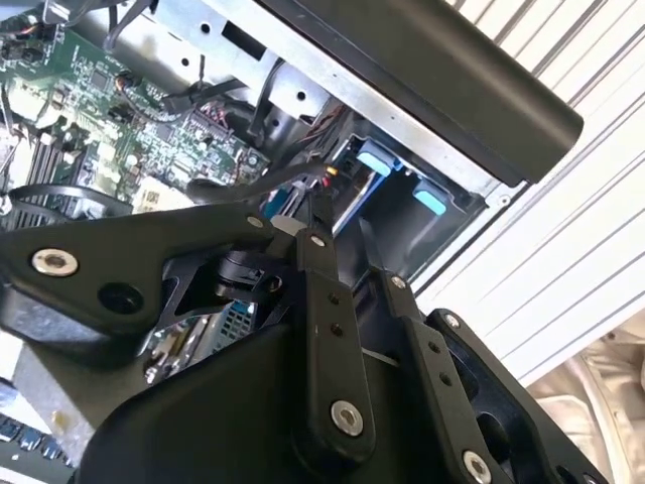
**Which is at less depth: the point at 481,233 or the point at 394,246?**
The nearer one is the point at 481,233.

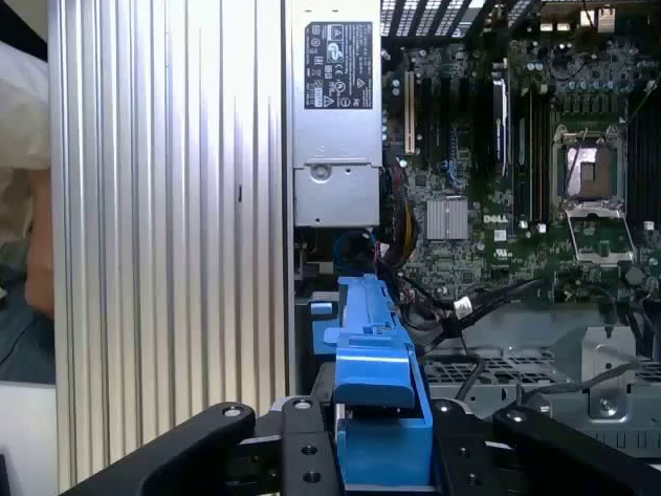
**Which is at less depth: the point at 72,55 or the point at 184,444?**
The nearer one is the point at 184,444.

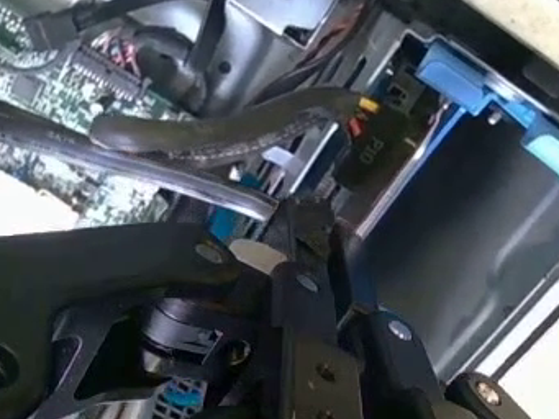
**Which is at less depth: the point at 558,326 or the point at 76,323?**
The nearer one is the point at 76,323.

